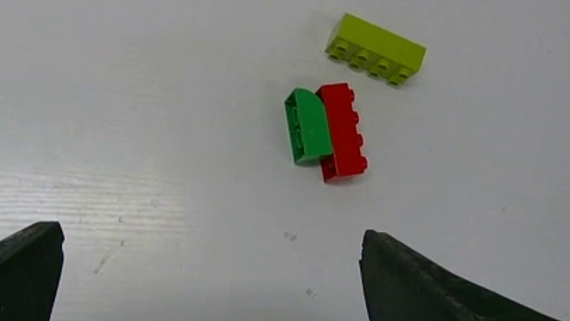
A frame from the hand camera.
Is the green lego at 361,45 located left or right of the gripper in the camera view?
right
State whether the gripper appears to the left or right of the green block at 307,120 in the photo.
left
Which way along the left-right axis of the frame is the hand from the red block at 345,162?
left
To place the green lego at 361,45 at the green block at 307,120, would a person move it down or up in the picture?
down
